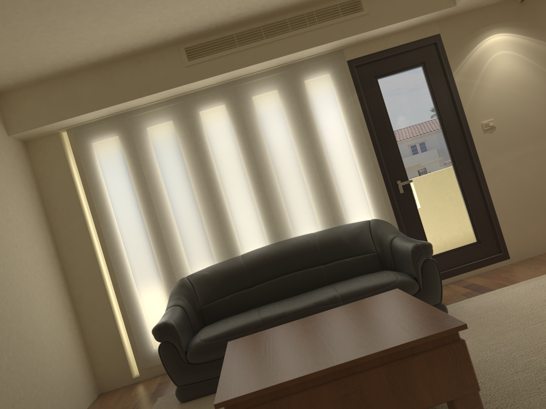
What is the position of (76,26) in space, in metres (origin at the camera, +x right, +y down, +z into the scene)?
(-1.49, -1.35, 3.59)

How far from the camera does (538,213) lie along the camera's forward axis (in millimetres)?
4842

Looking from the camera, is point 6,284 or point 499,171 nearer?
point 6,284

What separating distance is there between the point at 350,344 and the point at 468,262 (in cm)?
298

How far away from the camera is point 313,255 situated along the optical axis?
14.1 ft

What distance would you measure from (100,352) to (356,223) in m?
2.81

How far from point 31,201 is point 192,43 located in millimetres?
2116

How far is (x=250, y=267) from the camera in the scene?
431 cm

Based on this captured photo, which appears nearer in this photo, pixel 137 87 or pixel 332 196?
pixel 137 87

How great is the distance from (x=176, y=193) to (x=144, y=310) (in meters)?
1.19

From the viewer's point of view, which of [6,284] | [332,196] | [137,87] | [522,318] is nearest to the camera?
[522,318]

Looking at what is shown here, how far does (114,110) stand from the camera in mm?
4563

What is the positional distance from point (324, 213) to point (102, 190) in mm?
2213

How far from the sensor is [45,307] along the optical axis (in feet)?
13.5

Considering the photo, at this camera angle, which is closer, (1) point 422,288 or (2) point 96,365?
(1) point 422,288

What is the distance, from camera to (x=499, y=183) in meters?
4.84

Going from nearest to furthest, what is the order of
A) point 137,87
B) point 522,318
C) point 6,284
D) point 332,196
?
point 522,318 → point 6,284 → point 137,87 → point 332,196

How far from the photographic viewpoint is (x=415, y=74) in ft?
16.0

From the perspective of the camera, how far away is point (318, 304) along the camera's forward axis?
3.69m

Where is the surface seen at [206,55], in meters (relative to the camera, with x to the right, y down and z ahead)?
(-0.66, -1.48, 4.67)

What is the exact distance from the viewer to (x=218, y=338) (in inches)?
144

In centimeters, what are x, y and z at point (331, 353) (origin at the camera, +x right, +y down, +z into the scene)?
(28, 72, 229)

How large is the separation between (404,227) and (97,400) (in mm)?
3419
